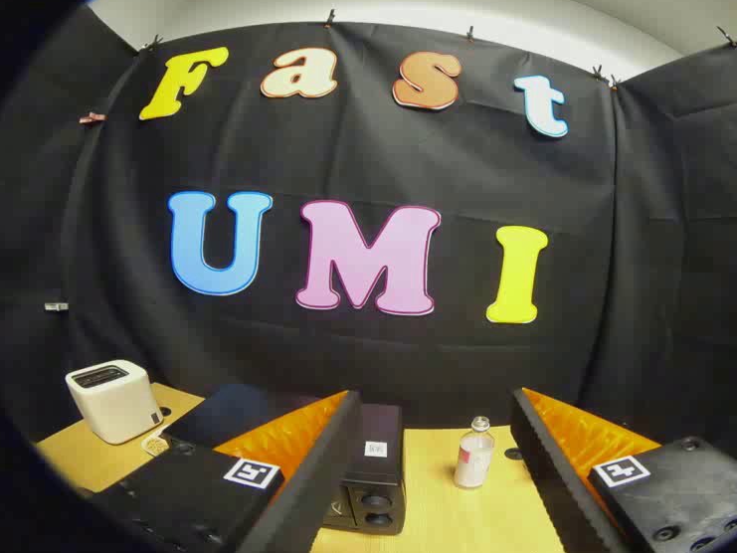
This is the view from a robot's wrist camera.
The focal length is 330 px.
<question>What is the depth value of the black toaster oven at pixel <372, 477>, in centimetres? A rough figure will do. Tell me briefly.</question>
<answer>Depth: 31 centimetres.</answer>
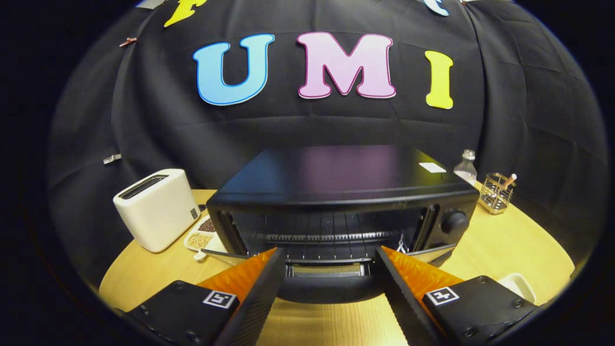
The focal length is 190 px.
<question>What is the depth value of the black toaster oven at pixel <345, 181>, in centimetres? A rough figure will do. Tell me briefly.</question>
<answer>Depth: 23 centimetres.</answer>
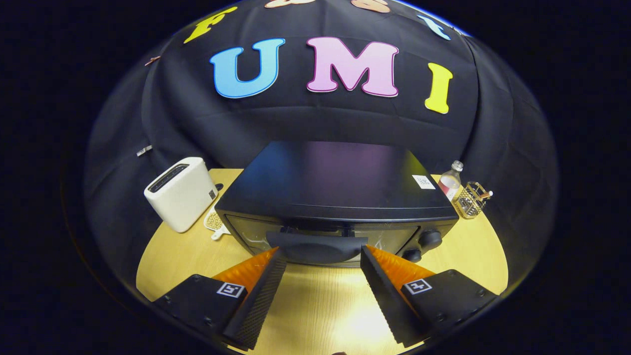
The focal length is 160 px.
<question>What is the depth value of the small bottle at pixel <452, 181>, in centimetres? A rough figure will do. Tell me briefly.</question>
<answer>Depth: 32 centimetres.</answer>
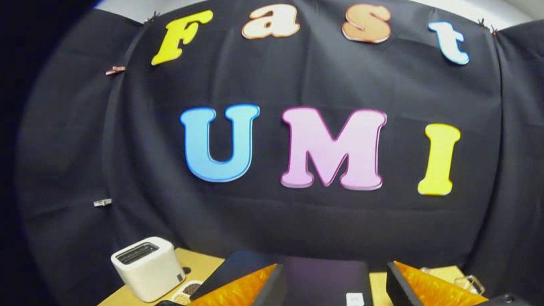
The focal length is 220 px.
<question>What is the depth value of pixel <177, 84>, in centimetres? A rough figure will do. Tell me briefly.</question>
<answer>Depth: 86 centimetres.</answer>
